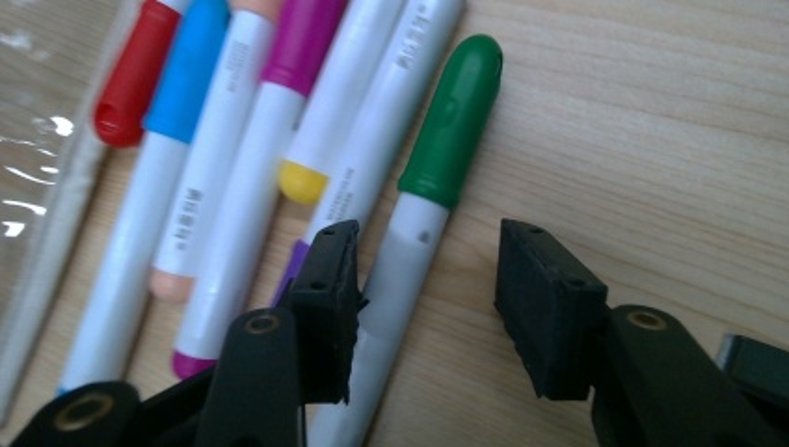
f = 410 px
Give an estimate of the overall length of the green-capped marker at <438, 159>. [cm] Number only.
4.6
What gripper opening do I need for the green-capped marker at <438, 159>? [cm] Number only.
1.6
